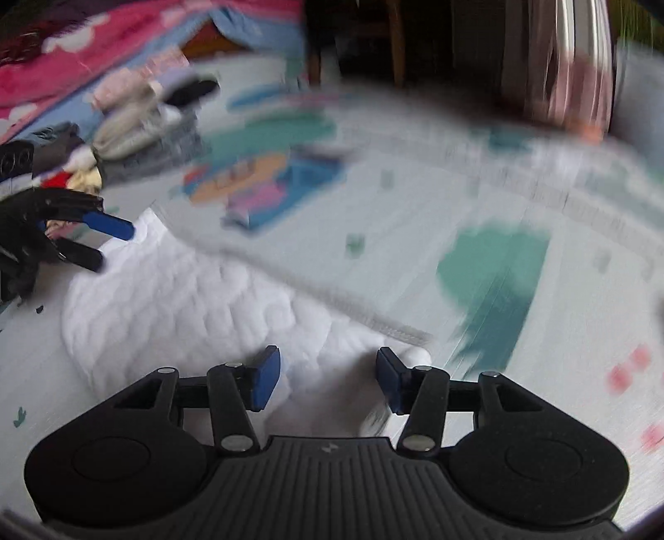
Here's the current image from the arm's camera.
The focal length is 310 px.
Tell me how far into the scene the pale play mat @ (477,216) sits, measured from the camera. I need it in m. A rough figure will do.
around 0.31 meters
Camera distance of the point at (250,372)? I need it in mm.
around 97 millimeters
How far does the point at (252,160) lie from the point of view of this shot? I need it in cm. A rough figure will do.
around 49 centimeters
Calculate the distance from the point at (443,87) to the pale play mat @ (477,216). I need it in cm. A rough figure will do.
around 73 centimeters
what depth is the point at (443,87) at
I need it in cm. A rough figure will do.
around 78 centimeters
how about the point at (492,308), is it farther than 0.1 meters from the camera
yes
